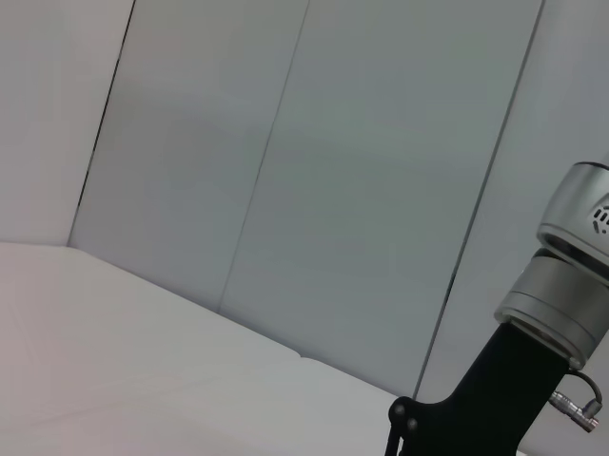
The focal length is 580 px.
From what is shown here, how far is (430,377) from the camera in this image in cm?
84.1

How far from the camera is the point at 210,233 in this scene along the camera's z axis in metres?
1.028

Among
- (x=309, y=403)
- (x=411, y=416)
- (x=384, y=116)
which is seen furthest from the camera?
(x=384, y=116)

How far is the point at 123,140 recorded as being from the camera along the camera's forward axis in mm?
1111

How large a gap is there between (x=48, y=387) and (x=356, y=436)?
1.086 ft

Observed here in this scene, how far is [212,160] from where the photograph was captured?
1035 mm

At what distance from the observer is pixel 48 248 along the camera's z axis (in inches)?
42.51

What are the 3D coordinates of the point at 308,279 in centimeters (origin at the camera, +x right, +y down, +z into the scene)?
(1.7, 7.8, 94.0)

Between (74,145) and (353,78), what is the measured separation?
0.540 metres

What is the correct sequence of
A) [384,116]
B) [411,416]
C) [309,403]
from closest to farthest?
[411,416]
[309,403]
[384,116]

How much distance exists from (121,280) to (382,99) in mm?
540

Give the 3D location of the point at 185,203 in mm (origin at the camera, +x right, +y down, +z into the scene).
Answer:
(-206, -51, 1053)

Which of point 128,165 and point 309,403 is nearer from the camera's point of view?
point 309,403

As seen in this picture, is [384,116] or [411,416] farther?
[384,116]

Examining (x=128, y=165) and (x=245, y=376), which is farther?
(x=128, y=165)

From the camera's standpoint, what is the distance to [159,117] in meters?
1.083

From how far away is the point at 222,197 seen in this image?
3.355 feet

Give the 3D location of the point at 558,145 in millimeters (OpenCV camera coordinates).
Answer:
(354, -118, 799)

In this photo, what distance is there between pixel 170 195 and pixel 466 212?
1.738 feet

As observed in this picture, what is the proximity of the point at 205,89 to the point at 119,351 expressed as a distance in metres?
0.534

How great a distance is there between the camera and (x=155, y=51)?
3.580 feet

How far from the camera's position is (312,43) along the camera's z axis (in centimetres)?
96.6

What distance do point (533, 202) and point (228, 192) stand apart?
1.624 feet
